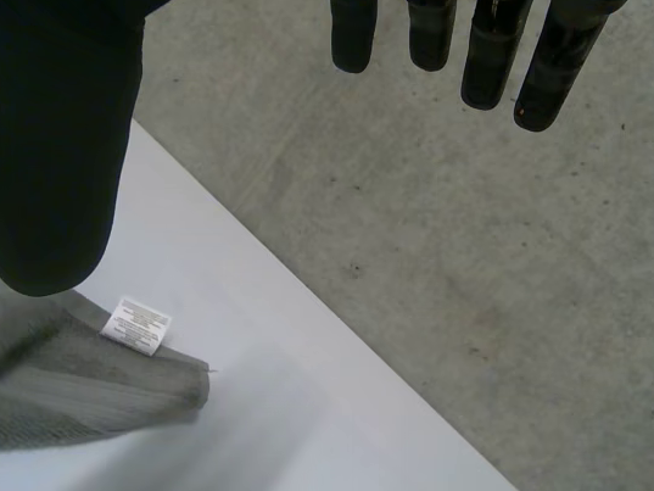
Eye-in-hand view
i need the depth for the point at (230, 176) 762 mm
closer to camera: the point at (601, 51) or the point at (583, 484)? The point at (601, 51)
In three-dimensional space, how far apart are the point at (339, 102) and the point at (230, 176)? 210 mm
